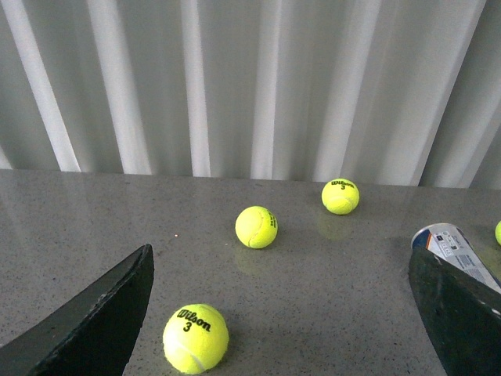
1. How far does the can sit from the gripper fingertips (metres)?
0.385 m.
